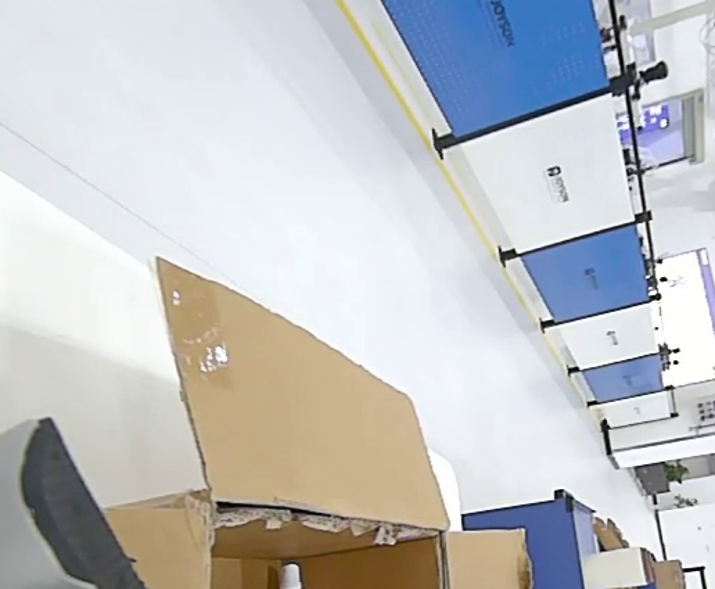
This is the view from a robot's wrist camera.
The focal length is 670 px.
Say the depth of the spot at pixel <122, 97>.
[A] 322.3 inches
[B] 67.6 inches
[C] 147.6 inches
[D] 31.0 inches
B
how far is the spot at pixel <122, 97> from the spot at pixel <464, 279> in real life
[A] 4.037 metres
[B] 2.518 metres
B
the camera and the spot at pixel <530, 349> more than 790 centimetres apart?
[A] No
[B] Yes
A
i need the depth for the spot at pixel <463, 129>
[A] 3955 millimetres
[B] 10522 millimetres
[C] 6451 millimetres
A
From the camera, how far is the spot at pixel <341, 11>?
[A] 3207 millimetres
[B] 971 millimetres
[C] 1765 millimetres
A
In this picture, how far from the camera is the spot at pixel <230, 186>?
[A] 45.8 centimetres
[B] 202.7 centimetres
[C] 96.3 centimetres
B
